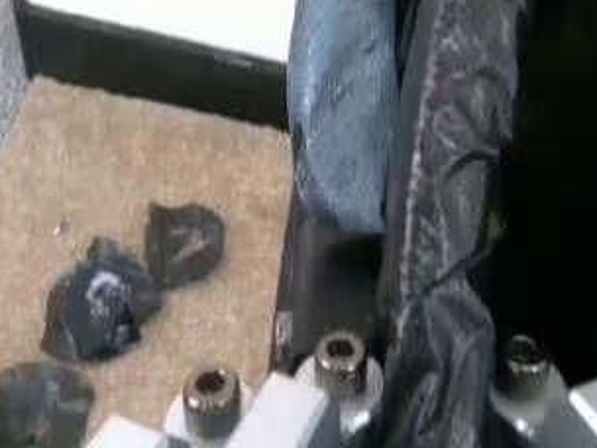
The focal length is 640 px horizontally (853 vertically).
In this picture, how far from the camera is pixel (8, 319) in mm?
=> 455 mm
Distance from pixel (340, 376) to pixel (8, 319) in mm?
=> 419 mm
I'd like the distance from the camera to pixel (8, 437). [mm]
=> 408 mm
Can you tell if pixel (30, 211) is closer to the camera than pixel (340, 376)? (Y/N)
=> N
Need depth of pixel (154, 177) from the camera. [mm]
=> 527 mm
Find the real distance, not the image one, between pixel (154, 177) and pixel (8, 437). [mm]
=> 185 mm
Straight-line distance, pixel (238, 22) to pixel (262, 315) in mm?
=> 179 mm
